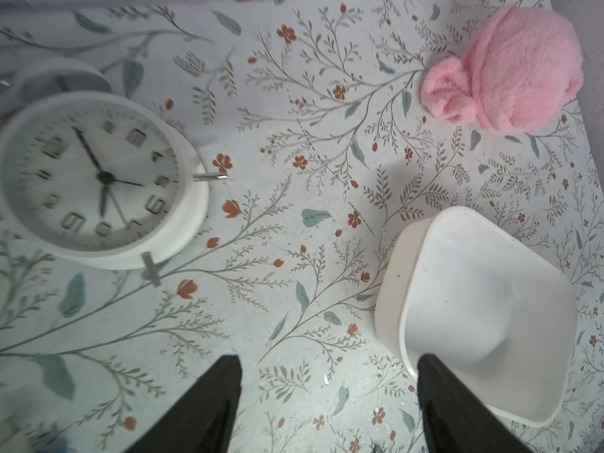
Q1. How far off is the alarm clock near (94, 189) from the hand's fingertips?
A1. 17.6 centimeters.

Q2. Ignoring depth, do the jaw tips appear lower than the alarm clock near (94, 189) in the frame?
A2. Yes.

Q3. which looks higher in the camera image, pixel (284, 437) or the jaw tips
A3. The jaw tips.

